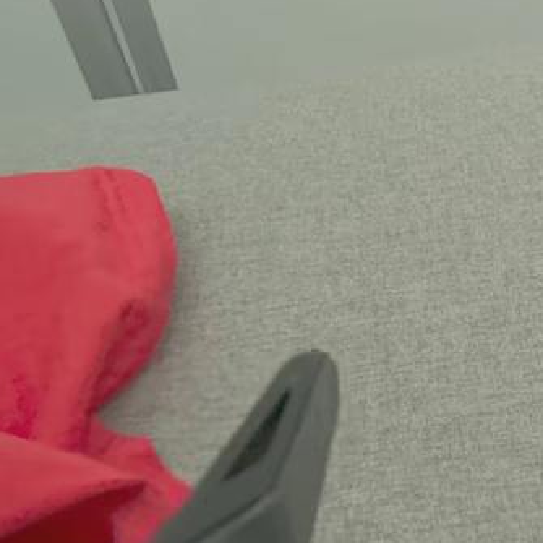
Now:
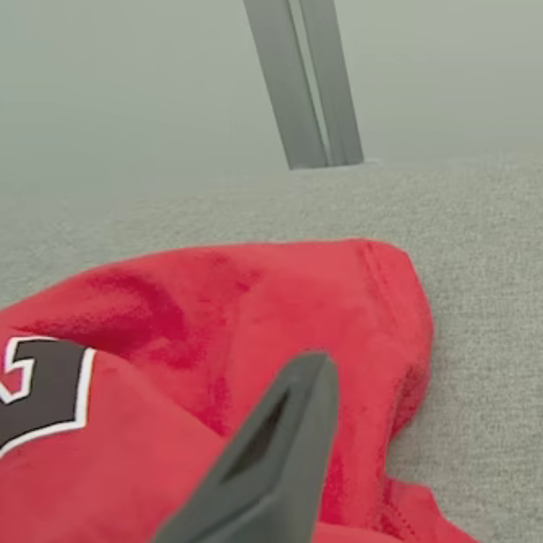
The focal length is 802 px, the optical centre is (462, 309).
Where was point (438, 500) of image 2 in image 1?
[163, 451]
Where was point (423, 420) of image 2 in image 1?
[162, 365]
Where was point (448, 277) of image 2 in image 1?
[212, 206]
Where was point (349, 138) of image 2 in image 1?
[162, 72]
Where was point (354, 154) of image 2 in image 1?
[170, 89]
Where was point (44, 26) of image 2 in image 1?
out of view
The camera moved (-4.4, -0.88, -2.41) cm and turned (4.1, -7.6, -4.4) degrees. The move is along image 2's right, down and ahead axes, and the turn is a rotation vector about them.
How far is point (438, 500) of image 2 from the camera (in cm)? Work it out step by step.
Match in image 1: (163, 451)
Lens distortion: small
Corrected for the turn = (163, 451) rotated by (-4.1, 7.6, 4.4) degrees = (264, 485)
Parallax in x = 264 - 438 = -174 px
Pixels from centre = 264 - 462 = -198 px
Depth = (focal length · move right - pixels from centre · move ahead) / parallax = (802 · (-4.4) - (-198) · (-2.41)) / (-174) = (-3528.8 - 477.18) / (-174) = -4005.98 / (-174) = 23.0 cm
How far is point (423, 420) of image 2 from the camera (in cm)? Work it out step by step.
Match in image 1: (162, 365)
Lens distortion: small
Corrected for the turn = (162, 365) rotated by (-4.1, 7.6, 4.4) degrees = (271, 401)
Parallax in x = 271 - 423 = -152 px
Pixels from centre = 271 - 462 = -191 px
Depth = (focal length · move right - pixels from centre · move ahead) / parallax = (802 · (-4.4) - (-191) · (-2.41)) / (-152) = (-3528.8 - 460.31) / (-152) = -3989.11 / (-152) = 26.2 cm
